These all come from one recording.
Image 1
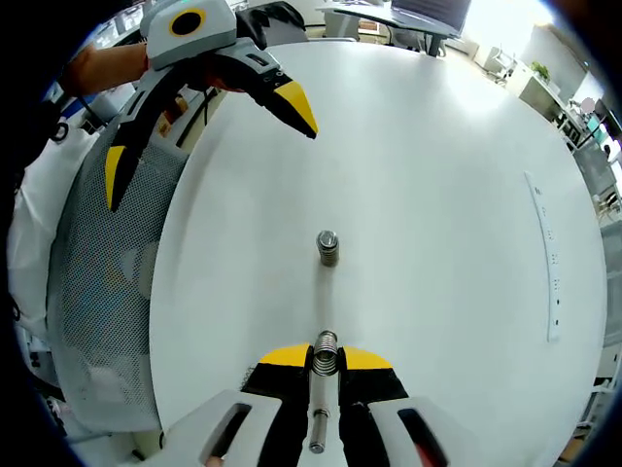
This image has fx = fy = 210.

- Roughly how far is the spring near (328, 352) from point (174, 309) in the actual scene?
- 18.6 centimetres.
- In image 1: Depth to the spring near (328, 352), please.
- 10.8 centimetres.
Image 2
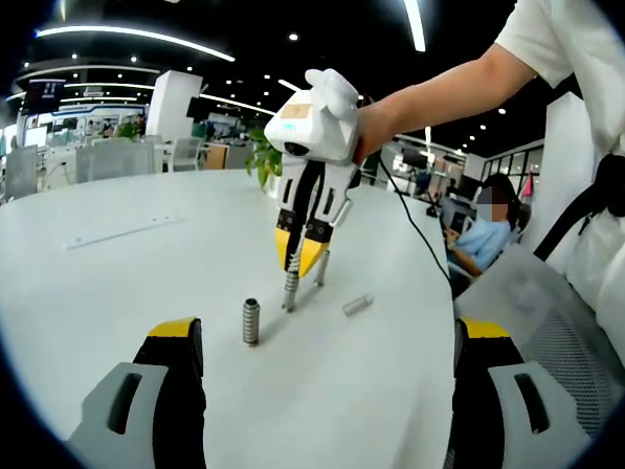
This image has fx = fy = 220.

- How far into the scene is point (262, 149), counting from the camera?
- 74.1 centimetres.
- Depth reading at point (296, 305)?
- 28.5 centimetres.
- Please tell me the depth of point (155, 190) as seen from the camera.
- 60.7 centimetres.
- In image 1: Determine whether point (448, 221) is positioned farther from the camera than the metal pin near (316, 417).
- Yes.
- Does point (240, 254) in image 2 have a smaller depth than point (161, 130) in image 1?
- Yes.
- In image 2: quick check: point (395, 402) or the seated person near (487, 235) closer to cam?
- Point (395, 402).
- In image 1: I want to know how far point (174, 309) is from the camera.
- 18.3 centimetres.
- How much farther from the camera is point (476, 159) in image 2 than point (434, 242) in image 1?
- 448.3 centimetres.
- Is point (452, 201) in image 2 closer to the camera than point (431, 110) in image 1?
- No.
